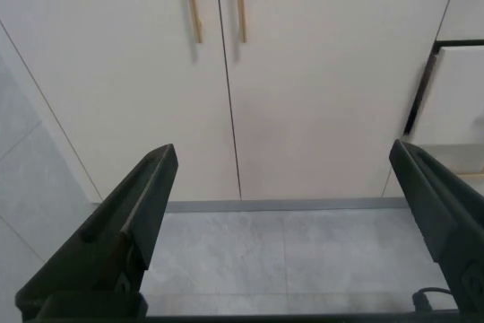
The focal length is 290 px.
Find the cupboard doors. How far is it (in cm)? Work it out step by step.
Pixel: (273, 81)
Edge pixels: (231, 99), (410, 99)
Span in pixels = 410 - 231 = 179 px
Actual span ~ 40.7 cm
Depth = focal length * actual span / span in pixels = 290 * 40.7 / 179 = 65.9 cm
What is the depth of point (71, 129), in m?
0.684
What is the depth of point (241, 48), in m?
0.573
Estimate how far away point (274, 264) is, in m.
0.821
